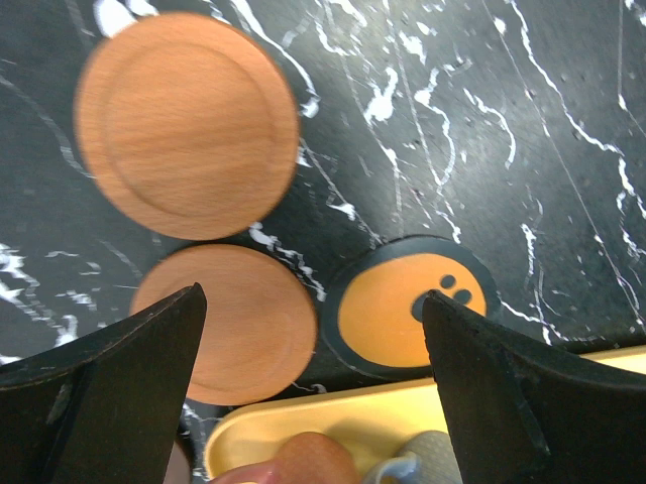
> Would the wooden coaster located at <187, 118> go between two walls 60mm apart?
No.
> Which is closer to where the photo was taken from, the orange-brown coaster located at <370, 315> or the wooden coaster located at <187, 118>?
When the orange-brown coaster located at <370, 315> and the wooden coaster located at <187, 118> are compared by distance to the camera, the closer is the wooden coaster.
